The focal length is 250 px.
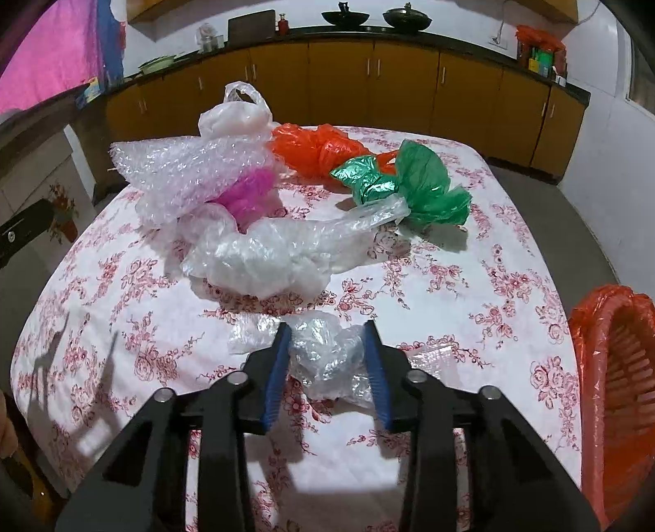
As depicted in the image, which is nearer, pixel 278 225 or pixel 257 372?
pixel 257 372

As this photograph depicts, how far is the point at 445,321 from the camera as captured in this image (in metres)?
0.143

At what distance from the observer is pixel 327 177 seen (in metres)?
0.238

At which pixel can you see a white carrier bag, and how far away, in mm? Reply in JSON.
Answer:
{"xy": [233, 112], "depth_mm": 183}

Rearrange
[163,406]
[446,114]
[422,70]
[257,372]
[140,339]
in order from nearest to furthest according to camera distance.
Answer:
[163,406] < [257,372] < [140,339] < [422,70] < [446,114]

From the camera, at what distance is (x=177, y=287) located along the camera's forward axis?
0.544 ft

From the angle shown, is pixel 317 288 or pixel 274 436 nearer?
pixel 274 436

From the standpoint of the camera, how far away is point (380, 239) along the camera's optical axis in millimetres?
193

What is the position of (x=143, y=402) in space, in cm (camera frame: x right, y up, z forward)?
(-11.1, -8.2, 10.6)

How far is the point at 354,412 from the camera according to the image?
110 mm

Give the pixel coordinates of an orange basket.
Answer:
(612, 381)

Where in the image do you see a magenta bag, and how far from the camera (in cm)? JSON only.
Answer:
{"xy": [250, 192], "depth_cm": 16.9}

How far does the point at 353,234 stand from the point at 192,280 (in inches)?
4.78

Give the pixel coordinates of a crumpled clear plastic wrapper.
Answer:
(324, 353)

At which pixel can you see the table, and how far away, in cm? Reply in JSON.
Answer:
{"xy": [472, 229], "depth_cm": 19.9}

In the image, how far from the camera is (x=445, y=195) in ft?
0.568

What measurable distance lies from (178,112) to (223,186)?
2.005 meters

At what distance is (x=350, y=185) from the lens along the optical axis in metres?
0.195

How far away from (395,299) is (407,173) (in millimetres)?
91

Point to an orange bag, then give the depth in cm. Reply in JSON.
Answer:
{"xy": [316, 149], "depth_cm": 22.7}

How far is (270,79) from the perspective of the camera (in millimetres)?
1237

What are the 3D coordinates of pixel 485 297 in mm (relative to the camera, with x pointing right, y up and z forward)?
(110, -22, 151)

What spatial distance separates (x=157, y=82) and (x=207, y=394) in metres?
2.133
